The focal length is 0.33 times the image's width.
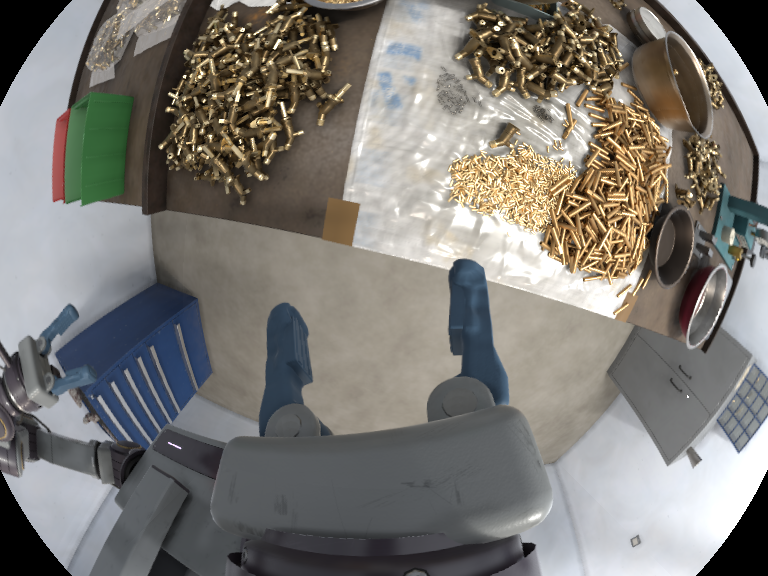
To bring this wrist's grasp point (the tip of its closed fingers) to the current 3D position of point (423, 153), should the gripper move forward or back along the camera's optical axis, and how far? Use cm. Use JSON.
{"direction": "forward", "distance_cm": 16.9}

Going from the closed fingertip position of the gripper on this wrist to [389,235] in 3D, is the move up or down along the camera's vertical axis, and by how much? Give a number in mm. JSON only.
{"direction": "up", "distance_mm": 76}

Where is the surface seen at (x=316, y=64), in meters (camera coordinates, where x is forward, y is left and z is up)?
(0.229, 0.085, 0.282)

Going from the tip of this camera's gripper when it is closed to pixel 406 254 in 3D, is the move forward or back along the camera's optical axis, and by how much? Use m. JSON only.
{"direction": "forward", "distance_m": 0.226}

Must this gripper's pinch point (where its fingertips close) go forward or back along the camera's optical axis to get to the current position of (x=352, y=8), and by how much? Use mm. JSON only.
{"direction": "forward", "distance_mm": 66}

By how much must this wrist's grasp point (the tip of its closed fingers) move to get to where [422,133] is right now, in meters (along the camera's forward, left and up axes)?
(0.156, -0.054, 0.199)

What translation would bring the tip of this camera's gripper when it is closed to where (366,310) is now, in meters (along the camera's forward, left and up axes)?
(1.140, 0.081, -0.106)

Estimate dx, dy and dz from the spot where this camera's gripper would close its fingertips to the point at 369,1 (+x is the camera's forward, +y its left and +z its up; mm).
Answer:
(46, 12, 355)

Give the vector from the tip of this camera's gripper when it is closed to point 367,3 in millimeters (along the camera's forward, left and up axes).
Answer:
(48, 15, 352)

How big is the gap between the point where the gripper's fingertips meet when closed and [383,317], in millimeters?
1156

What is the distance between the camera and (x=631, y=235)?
10.28 inches

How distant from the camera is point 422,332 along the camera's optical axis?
1.285 m

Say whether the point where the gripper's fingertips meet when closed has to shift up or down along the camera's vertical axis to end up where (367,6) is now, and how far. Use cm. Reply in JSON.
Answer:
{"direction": "up", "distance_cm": 37.9}

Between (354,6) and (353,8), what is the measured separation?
0.096 feet

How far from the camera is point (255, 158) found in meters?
0.274

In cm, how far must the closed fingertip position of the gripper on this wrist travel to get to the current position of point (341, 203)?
24.3

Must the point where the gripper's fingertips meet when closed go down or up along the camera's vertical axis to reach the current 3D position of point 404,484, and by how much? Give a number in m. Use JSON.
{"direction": "down", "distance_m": 0.028}

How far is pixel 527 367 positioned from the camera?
4.359ft

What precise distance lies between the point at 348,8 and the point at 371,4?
1.63 inches

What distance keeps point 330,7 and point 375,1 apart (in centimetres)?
5.6
